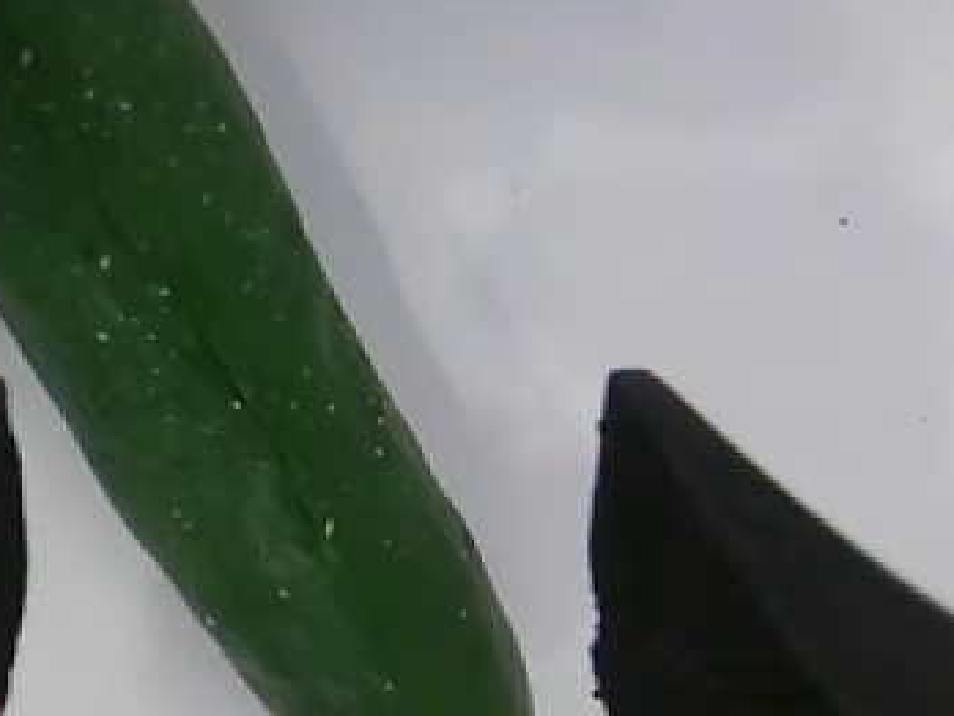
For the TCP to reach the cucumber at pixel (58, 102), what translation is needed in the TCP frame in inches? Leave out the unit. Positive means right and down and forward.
-1.1, -0.6, +2.0

